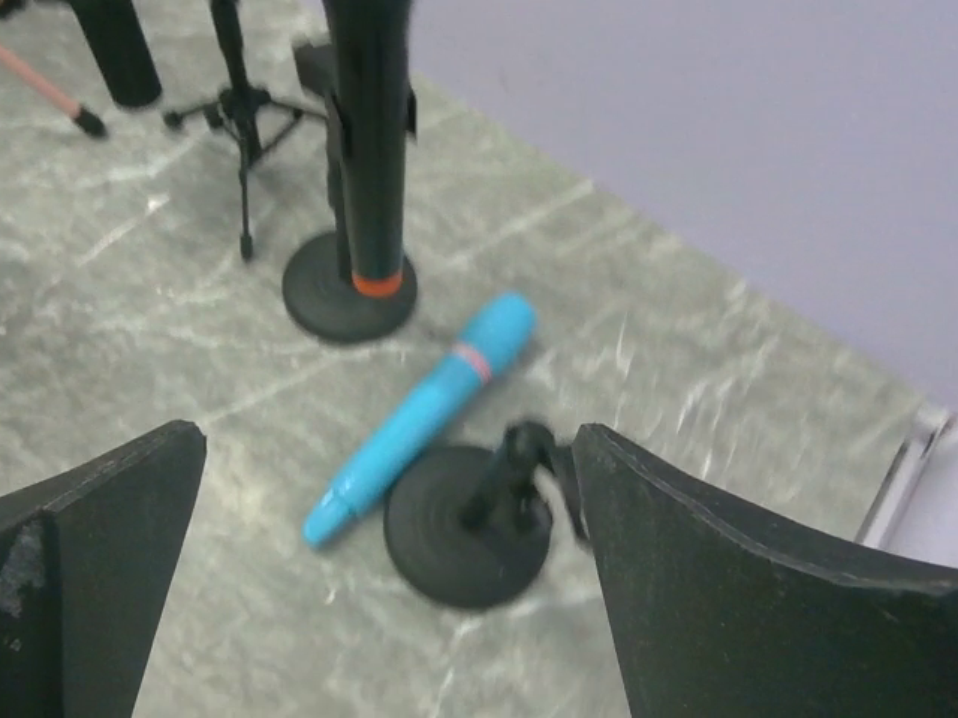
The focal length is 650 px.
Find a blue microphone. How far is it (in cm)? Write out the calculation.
Location: (491, 343)
Endpoints: (303, 536), (528, 304)
Size in the image = sqrt((528 - 303)^2 + (536 - 304)^2) = 323 px
Actual size: about 23.4 cm
Distance = focal length * actual size / size in the image = 650 * 23.4 / 323 = 47.1 cm
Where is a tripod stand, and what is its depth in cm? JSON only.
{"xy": [231, 112], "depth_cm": 51.6}
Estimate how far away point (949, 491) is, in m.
0.483
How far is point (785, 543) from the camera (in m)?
0.078
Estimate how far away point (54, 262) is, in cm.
53.5
